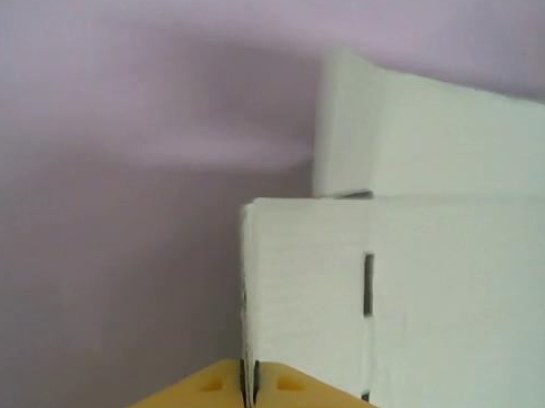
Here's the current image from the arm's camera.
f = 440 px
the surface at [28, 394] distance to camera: 10 cm
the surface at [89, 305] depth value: 11 cm
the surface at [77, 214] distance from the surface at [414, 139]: 11 cm
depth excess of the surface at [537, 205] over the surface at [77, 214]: 8 cm
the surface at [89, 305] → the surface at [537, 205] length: 19 cm
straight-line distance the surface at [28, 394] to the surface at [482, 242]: 16 cm
